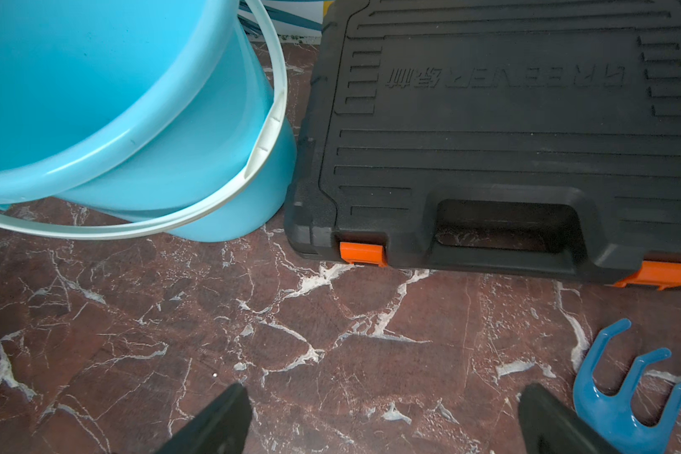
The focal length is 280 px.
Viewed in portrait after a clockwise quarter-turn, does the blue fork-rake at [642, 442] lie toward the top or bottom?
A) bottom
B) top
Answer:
A) bottom
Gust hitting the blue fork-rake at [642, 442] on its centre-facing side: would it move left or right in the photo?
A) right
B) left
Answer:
A) right
